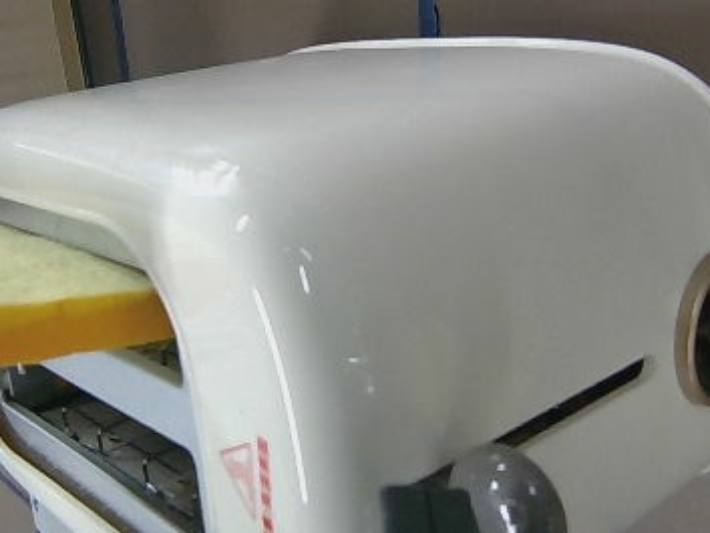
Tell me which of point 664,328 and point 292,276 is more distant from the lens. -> point 664,328
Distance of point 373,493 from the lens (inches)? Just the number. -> 6.7
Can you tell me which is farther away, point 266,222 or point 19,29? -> point 19,29
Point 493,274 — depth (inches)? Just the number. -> 7.3
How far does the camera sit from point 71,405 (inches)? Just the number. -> 12.3
